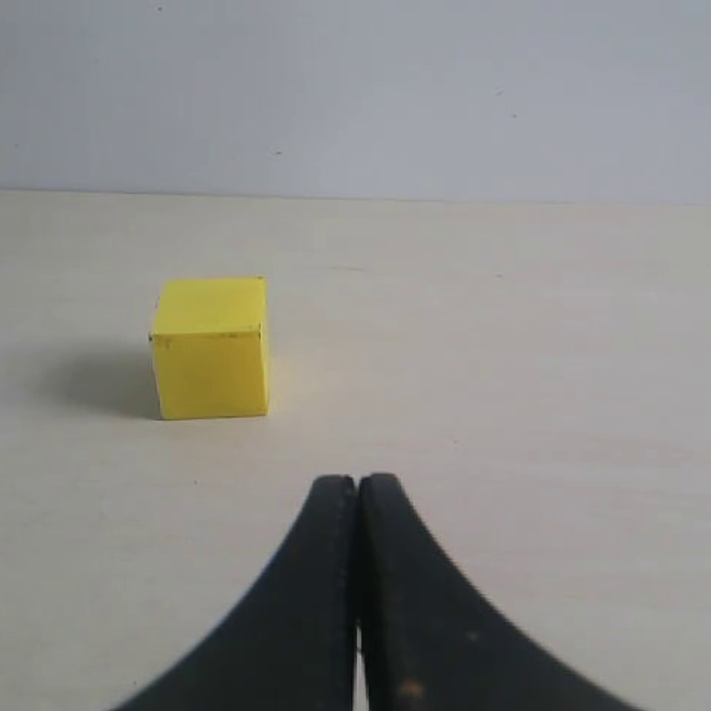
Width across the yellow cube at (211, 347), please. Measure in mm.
It measures about 58 mm.
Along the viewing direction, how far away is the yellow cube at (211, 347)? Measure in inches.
Estimated at 14.7 in.
